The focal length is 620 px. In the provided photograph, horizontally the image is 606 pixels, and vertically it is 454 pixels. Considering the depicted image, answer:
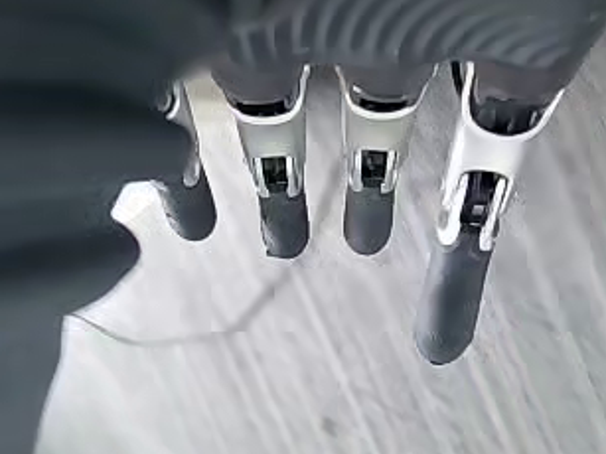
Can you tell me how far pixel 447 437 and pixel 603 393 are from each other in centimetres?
20.3

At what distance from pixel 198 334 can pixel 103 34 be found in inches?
37.72

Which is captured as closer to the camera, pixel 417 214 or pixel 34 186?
pixel 34 186

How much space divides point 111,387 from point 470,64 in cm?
119.0

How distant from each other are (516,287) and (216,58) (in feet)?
2.118

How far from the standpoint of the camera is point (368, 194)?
160mm

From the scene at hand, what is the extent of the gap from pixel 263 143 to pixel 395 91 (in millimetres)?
39

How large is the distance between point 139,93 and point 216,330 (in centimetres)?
91.8

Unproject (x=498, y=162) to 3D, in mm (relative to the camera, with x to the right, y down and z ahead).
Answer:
(37, -12, 120)

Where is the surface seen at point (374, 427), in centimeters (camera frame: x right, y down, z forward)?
(9.8, 27.6, 82.2)

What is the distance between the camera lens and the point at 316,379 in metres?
0.865

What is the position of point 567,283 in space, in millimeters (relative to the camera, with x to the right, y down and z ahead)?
(273, 59, 640)

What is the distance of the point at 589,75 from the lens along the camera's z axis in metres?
0.596

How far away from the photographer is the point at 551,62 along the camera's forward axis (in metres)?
0.090

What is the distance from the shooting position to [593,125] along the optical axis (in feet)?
1.972

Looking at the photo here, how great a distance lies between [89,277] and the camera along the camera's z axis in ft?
0.208

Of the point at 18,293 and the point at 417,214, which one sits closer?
the point at 18,293

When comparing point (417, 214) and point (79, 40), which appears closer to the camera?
point (79, 40)

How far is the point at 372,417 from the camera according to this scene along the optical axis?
0.821 m

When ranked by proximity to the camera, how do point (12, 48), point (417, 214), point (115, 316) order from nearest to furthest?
point (12, 48) → point (417, 214) → point (115, 316)

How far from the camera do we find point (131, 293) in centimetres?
106.1

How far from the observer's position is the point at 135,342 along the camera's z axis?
108.5 centimetres

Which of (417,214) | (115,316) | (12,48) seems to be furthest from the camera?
(115,316)
